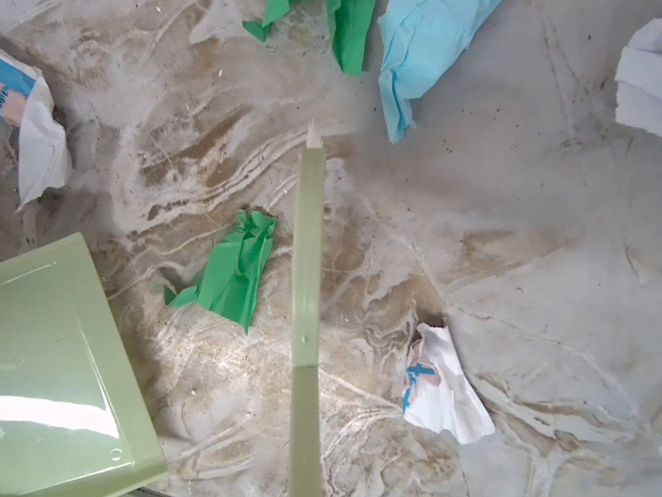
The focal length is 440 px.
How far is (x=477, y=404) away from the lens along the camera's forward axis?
23.9 centimetres

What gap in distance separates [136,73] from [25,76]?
54 millimetres

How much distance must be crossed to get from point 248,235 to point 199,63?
0.08 meters

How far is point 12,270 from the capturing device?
201 millimetres

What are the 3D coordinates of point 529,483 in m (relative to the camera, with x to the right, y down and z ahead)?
(0.113, 0.126, 0.246)

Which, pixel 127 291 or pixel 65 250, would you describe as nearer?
pixel 65 250

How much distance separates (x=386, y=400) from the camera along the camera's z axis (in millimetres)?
244

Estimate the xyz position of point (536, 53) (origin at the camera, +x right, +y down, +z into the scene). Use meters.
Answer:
(0.095, -0.083, 0.223)

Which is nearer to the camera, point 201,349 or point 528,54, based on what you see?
point 528,54

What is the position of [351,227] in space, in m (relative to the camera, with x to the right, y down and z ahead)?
(0.010, -0.009, 0.234)

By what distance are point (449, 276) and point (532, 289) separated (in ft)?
0.14

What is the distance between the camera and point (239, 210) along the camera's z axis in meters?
0.23

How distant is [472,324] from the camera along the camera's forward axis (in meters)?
0.24

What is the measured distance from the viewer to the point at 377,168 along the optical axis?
0.758 ft

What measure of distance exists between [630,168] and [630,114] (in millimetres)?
26

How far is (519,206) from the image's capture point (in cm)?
23.0

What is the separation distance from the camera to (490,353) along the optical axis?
0.24m

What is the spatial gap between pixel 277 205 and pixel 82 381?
13.3cm

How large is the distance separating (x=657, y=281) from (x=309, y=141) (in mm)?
187

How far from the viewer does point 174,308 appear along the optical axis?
242 mm

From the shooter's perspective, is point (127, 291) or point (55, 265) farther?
point (127, 291)
